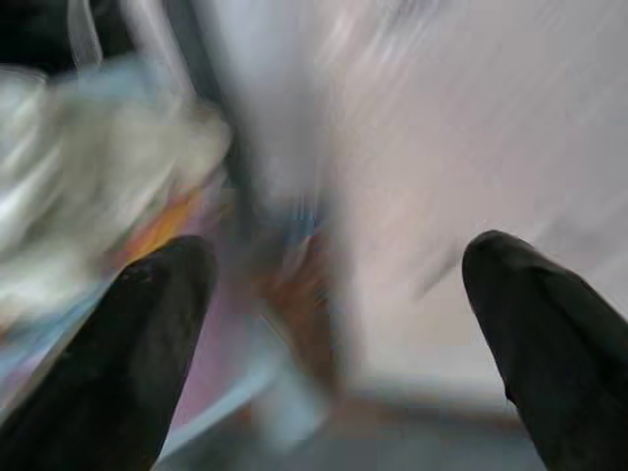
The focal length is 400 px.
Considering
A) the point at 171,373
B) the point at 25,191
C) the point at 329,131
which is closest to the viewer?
the point at 171,373

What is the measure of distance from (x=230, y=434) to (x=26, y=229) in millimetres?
781

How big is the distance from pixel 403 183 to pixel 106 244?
25.3cm

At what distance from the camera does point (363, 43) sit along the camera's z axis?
289mm

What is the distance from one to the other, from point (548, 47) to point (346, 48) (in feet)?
0.44

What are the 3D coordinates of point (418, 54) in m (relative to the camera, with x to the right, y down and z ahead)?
(0.071, -0.126, 0.284)

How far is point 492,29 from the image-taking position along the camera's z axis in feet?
0.86

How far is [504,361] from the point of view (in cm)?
8.4

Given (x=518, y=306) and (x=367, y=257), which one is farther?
(x=367, y=257)

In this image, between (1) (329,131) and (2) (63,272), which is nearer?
(2) (63,272)

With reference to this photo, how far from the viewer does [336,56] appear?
0.990 ft

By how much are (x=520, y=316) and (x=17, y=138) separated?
323 mm

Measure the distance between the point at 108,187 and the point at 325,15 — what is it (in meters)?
0.22

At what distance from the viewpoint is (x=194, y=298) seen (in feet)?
0.28

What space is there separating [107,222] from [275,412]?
0.64 meters

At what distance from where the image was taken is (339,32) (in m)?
0.29

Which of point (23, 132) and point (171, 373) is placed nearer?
point (171, 373)

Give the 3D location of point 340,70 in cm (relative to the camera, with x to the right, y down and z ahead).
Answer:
(1.7, -12.4, 30.7)

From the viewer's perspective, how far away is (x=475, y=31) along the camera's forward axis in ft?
0.87

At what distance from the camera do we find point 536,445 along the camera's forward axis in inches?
2.92

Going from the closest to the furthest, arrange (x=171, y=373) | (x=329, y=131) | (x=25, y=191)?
(x=171, y=373), (x=25, y=191), (x=329, y=131)

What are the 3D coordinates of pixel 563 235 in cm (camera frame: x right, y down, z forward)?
(20.6, 0.4, 33.4)

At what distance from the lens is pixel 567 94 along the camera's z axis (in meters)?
0.28
